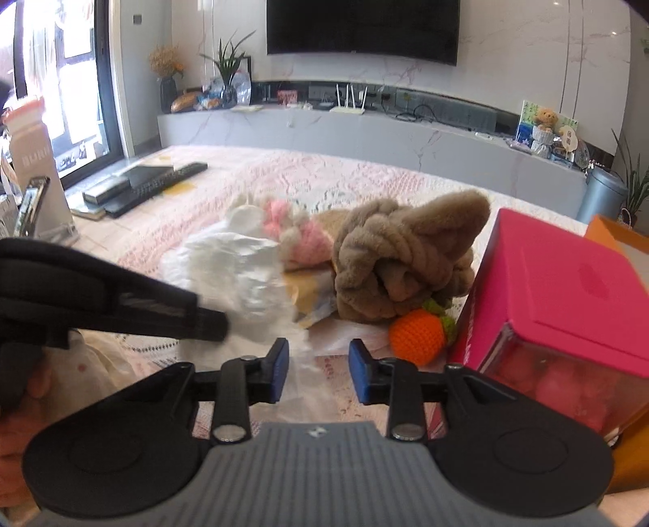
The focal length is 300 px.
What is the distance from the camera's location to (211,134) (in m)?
2.039

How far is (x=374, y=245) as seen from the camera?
16.5 cm

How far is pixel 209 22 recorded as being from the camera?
1.662 meters

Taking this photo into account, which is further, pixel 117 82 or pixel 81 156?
pixel 81 156

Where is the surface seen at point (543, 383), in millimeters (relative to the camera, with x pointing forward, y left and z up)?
(106, -103, -51)

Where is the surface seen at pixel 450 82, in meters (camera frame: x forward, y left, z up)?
(1.431, -0.770, 1.131)

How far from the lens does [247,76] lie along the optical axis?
6.163 ft

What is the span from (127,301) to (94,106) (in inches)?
138.86

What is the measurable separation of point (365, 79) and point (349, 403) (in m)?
1.969

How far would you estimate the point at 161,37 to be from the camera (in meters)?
1.796

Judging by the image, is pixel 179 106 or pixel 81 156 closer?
pixel 179 106

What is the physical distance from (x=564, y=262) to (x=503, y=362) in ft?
0.234

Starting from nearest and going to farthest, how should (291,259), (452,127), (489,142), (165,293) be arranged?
(165,293), (291,259), (489,142), (452,127)

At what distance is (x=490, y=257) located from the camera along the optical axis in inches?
6.69

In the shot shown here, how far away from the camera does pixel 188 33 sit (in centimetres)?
177.6

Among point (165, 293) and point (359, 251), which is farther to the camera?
point (359, 251)

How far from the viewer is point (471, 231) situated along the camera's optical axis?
0.172m

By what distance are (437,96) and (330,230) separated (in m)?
1.743

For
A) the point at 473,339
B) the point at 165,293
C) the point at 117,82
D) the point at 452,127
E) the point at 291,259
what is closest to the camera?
the point at 165,293

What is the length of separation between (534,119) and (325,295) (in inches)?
73.70

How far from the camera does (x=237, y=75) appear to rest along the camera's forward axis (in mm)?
1877

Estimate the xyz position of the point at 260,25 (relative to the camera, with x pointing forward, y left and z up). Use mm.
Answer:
(1583, 421, 1740)

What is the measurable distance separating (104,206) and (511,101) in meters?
1.969
